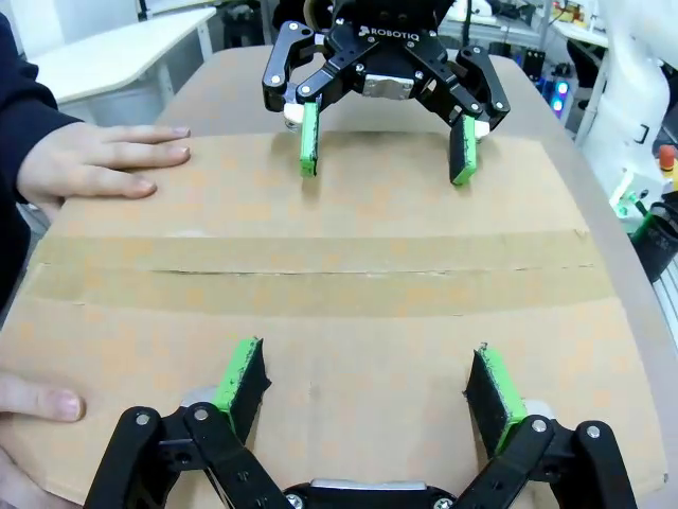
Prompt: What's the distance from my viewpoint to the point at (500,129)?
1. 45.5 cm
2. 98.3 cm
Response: 1.

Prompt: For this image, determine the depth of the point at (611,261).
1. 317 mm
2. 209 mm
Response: 1.

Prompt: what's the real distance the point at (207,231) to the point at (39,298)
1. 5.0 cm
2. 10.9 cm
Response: 2.

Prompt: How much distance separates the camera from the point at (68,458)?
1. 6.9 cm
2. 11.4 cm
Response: 2.

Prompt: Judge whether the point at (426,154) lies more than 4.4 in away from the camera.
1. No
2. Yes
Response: 2.

